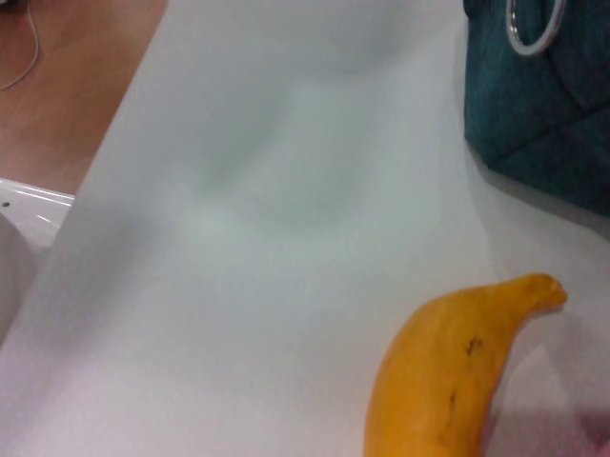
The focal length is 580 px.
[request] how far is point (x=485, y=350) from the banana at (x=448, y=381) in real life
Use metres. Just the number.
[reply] 0.020
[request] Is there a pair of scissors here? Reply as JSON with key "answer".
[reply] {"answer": "no"}
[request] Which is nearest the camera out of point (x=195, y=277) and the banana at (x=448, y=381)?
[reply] banana at (x=448, y=381)
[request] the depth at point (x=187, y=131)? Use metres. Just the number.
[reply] 0.288
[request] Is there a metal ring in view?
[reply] Yes, there is.
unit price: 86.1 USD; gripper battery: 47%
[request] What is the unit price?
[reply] The unit price is 86.1 USD.
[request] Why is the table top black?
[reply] The table top is actually white, not black.
